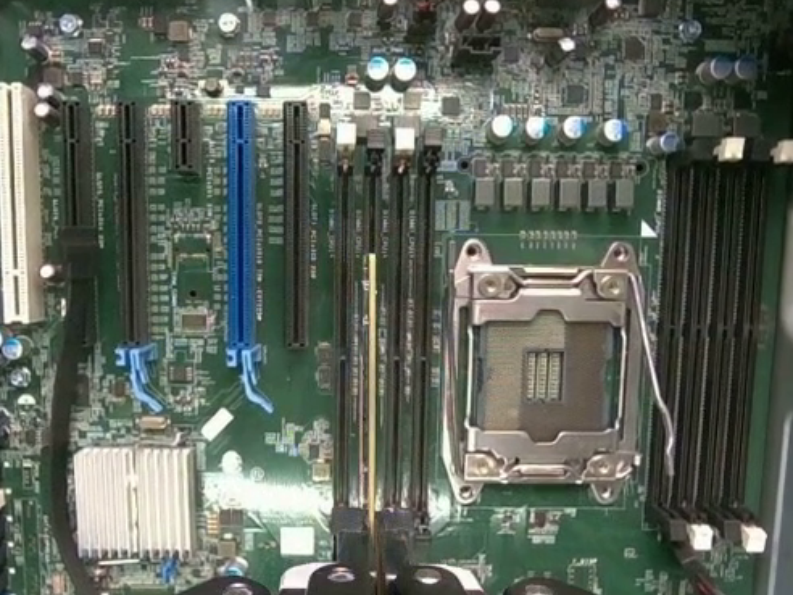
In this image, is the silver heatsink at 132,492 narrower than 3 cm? no
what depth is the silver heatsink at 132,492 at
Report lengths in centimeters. 24.5 cm
